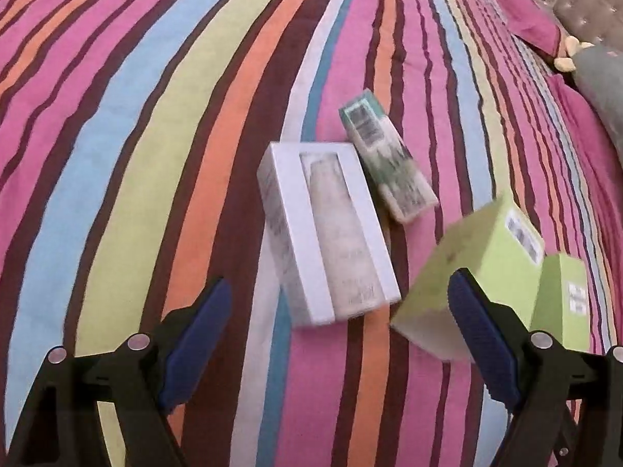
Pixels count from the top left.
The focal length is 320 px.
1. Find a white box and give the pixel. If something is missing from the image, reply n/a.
column 327, row 231
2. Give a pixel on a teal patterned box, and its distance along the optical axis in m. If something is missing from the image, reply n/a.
column 388, row 159, 0.150 m
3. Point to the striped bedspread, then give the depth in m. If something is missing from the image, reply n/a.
column 134, row 121, 0.143 m
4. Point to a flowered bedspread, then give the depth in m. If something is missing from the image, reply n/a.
n/a
